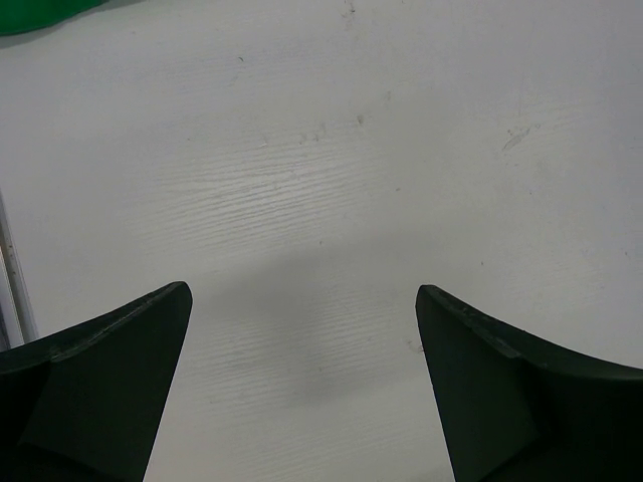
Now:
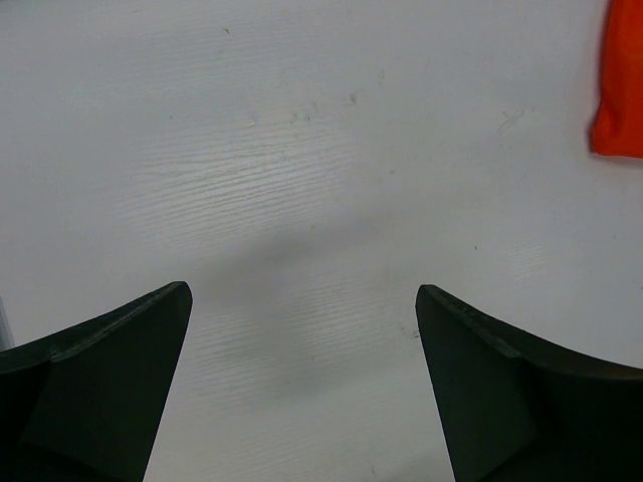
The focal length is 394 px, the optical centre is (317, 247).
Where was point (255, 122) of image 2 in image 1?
[267, 142]
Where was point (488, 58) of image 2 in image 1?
[493, 79]
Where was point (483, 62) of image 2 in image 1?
[488, 83]
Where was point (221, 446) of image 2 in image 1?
[231, 453]
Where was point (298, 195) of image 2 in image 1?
[307, 211]
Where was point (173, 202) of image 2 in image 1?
[189, 218]
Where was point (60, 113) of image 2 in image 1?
[89, 137]
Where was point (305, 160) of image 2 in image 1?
[314, 178]
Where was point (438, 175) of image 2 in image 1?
[444, 192]
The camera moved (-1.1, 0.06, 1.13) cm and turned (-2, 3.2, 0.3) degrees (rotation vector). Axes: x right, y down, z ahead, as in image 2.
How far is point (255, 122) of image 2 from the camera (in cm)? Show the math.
In image 1: (267, 142)
Lens distortion: small
Without the rotation = (267, 142) rotated by (2, -3.2, -0.3) degrees = (243, 126)
Shift in x = 243 - 255 = -12 px
Pixels from centre = 243 - 317 = -74 px
Depth = (focal length * move right - pixels from centre * move ahead) / shift = (394 * (-1.1) - (-74) * 1.13) / (-12) = (-433.4 - (-83.62)) / (-12) = -349.78 / (-12) = 29.1 cm
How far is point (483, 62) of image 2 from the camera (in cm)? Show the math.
In image 1: (488, 83)
Lens distortion: small
Without the rotation = (488, 83) rotated by (2, -3.2, -0.3) degrees = (464, 70)
Shift in x = 464 - 483 = -19 px
Pixels from centre = 464 - 317 = 147 px
Depth = (focal length * move right - pixels from centre * move ahead) / shift = (394 * (-1.1) - 147 * 1.13) / (-19) = (-433.4 - 166.11) / (-19) = -599.51 / (-19) = 31.6 cm
